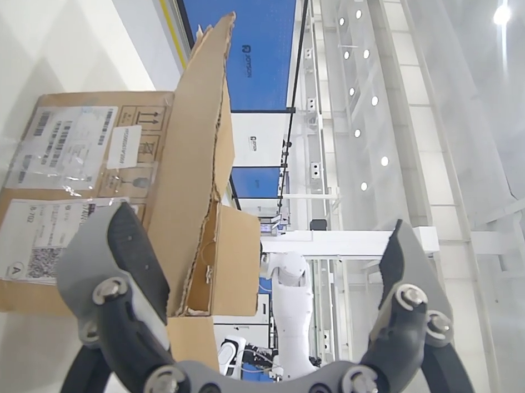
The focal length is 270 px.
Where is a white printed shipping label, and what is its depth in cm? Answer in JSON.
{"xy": [61, 151], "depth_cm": 27.1}
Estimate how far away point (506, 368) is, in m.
4.12
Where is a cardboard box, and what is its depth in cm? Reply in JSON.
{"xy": [160, 151], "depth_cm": 26.9}
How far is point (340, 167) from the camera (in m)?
6.75
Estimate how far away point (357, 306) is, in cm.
651.3
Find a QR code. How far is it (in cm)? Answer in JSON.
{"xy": [44, 259], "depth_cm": 24.0}
